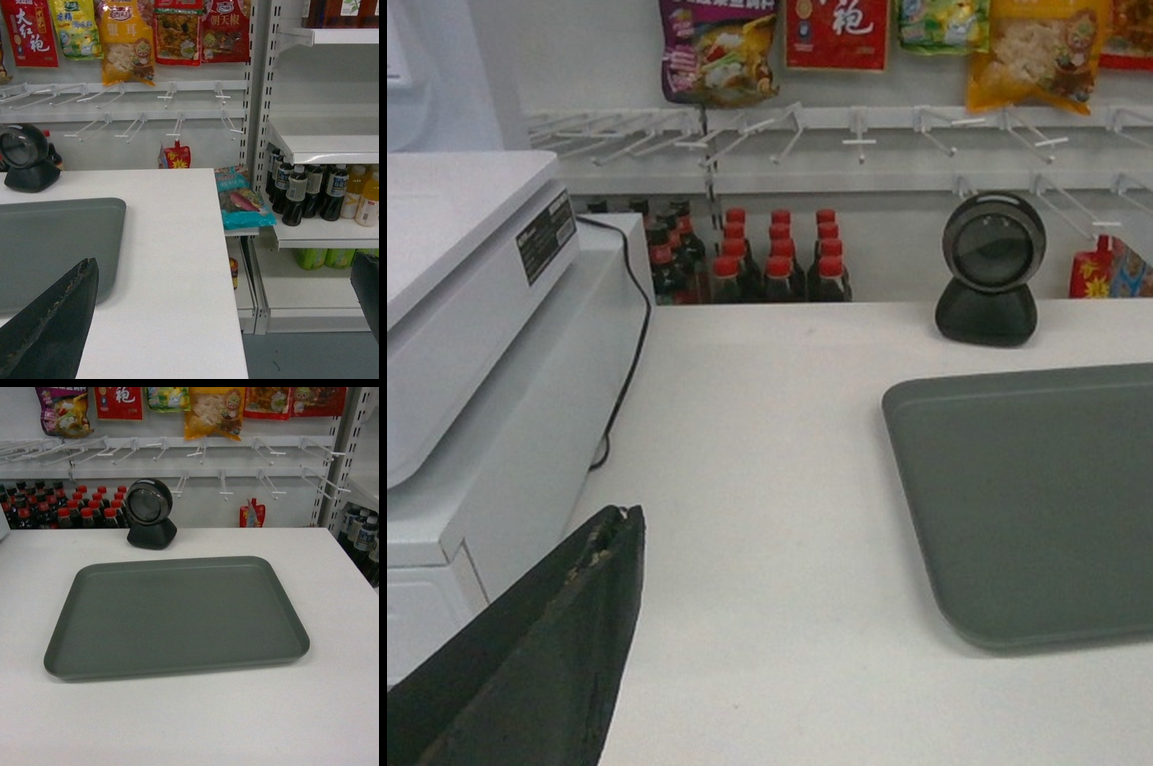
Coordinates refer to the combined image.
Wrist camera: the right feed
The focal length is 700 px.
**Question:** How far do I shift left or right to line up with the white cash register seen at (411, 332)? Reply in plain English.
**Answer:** About 20.0 centimeters left, I think.

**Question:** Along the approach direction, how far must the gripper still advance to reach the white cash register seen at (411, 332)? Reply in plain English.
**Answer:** 19.2 centimeters forward.

